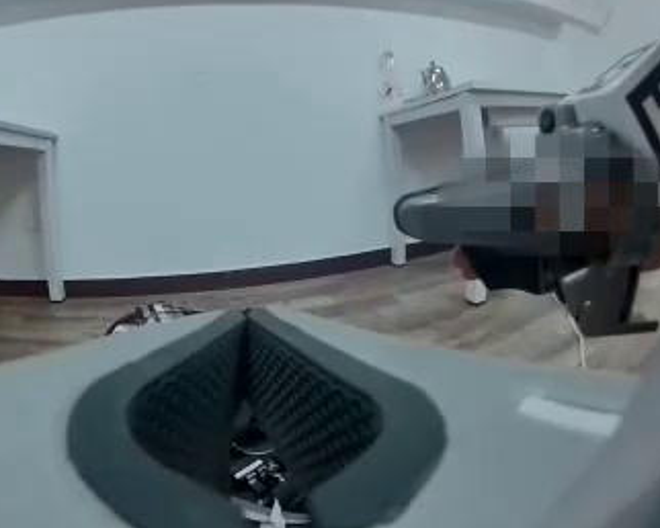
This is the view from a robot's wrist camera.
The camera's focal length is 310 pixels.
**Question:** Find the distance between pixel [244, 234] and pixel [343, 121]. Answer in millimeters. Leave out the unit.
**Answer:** 701

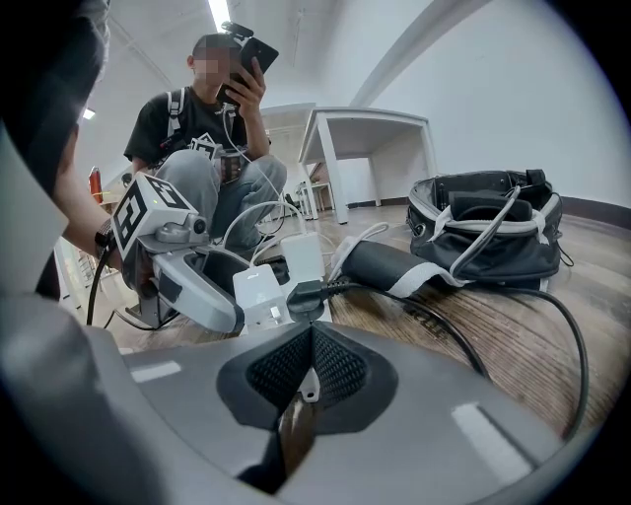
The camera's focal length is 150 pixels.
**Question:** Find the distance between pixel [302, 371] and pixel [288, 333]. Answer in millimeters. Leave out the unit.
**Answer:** 32

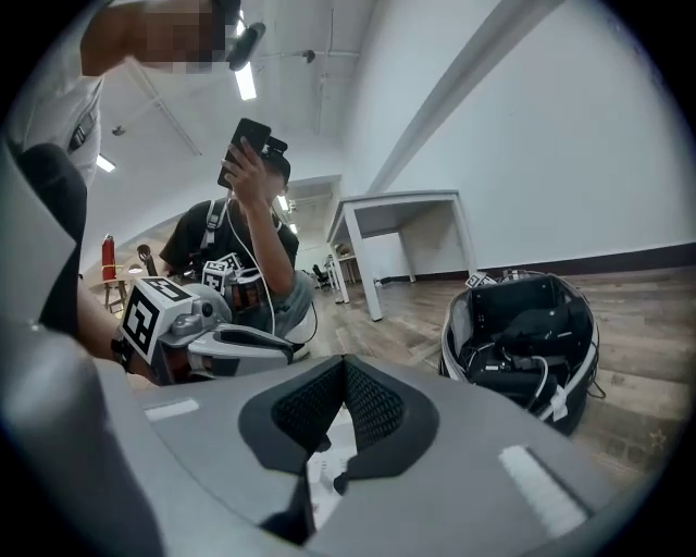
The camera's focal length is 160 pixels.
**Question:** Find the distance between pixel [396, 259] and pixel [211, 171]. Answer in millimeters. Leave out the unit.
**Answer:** 3736

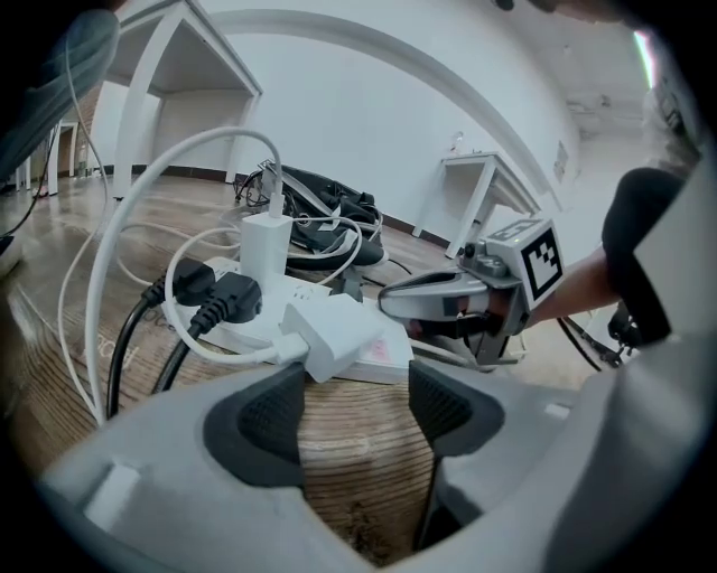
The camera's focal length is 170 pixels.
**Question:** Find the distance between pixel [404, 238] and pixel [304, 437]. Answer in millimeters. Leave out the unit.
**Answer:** 1109

